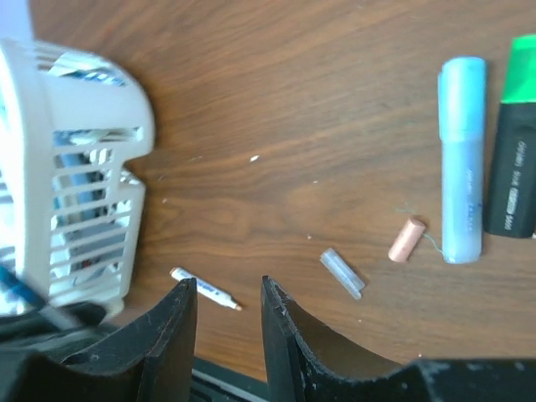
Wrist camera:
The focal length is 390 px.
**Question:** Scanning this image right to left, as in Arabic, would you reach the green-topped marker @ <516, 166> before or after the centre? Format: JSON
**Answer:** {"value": "before"}

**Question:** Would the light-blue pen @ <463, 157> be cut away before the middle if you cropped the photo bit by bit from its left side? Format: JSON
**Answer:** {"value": "no"}

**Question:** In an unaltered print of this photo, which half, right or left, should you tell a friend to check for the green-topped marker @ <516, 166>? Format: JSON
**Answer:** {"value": "right"}

